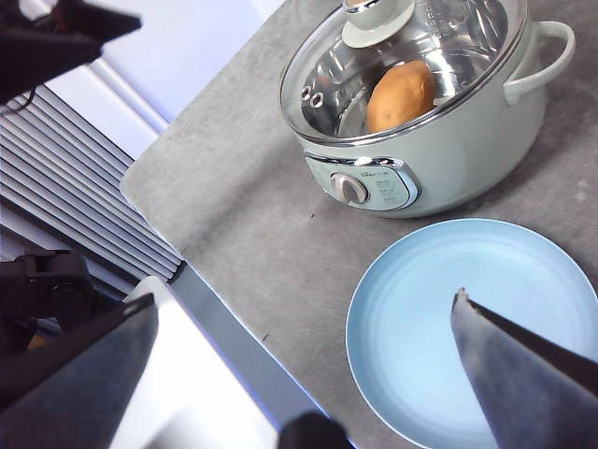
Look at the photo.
- the orange-brown potato at [402, 94] offset above or below gripper aim (wrist camera): 4 centimeters up
- move to the steamer at [467, 150] in tool frame: 14 centimeters to the right, 0 centimeters up, 24 centimeters forward
- Vertical end effector aim correction toward the plate at [420, 323] (wrist cam): Down
- the orange-brown potato at [402, 94] forward offset from the fingertips along the approach axis: 31 centimeters
